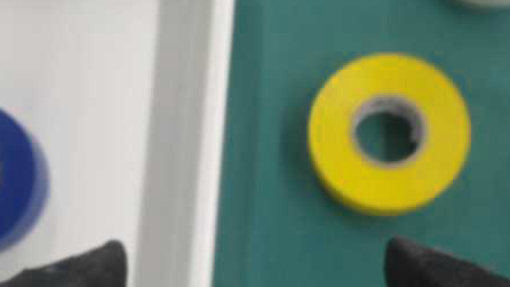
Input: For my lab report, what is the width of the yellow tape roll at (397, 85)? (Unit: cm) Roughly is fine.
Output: Close to 7 cm.
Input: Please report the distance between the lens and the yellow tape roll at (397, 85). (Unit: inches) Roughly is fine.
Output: Close to 14 in.
